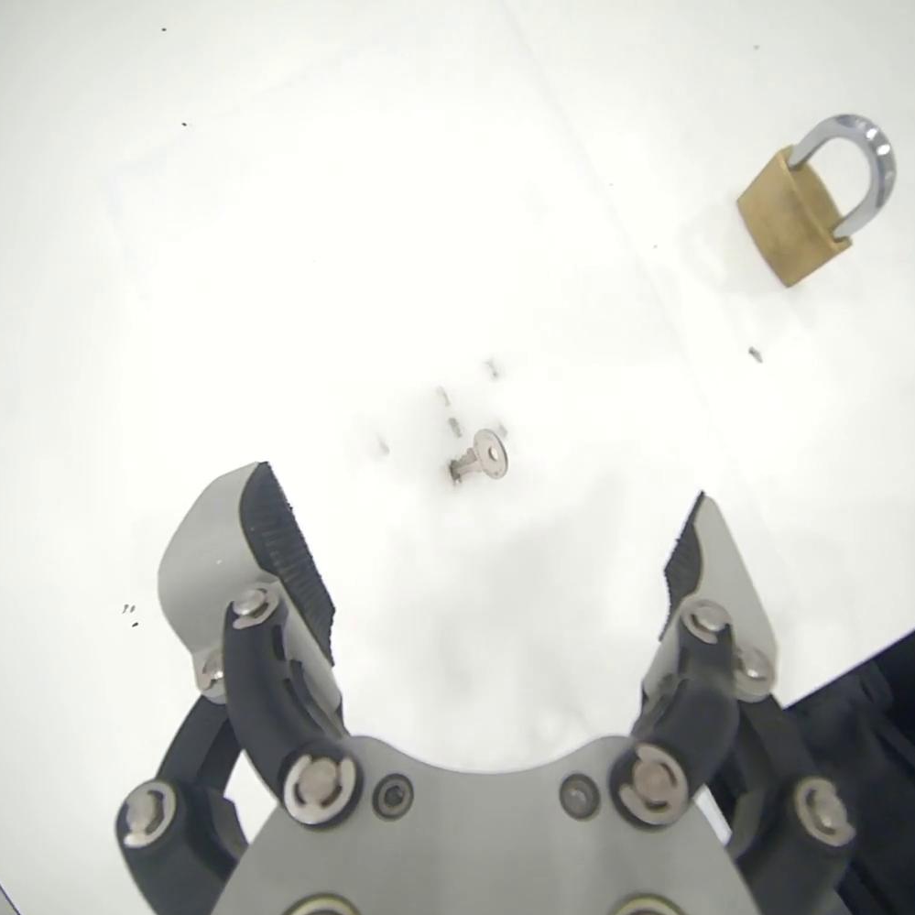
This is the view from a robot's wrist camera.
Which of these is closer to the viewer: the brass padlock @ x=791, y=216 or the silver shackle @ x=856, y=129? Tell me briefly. It's the silver shackle.
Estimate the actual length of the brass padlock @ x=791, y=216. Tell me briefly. I'd guess 2.4 inches.
